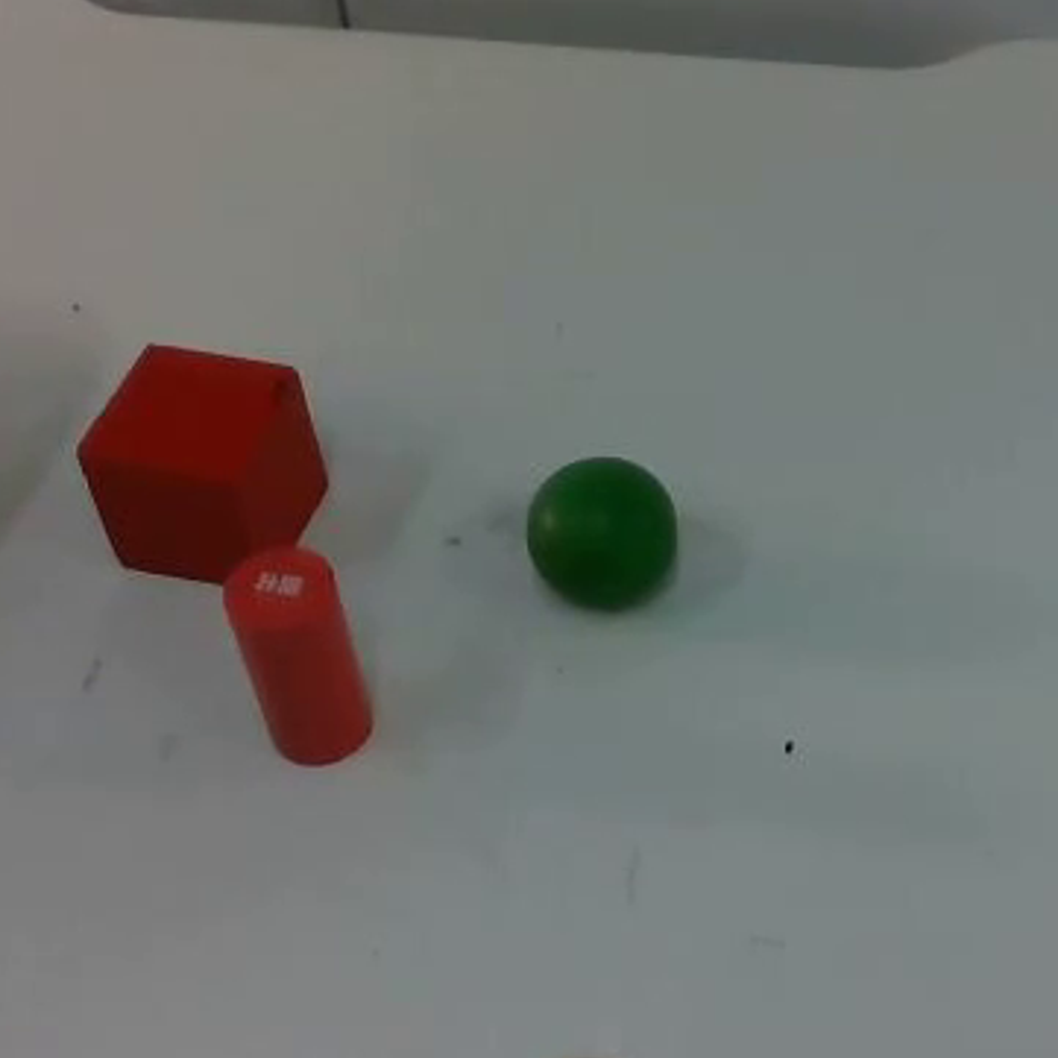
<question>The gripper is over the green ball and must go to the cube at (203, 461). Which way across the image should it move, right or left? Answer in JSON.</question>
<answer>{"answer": "left"}</answer>
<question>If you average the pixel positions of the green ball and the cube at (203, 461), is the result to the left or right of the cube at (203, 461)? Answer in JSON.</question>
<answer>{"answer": "right"}</answer>
